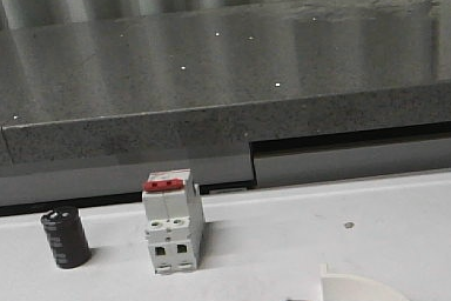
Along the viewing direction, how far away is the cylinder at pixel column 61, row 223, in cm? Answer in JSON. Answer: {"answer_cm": 48.5}
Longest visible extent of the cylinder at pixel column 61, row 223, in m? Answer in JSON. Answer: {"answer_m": 0.051}
